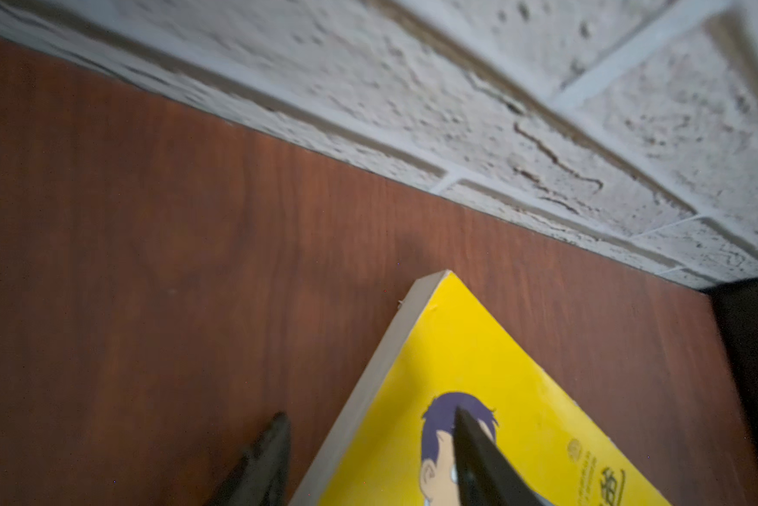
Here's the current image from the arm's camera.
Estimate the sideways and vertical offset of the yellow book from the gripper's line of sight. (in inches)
right by 1.1; up by 0.1

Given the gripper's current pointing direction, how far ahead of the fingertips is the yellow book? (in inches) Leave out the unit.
0.8

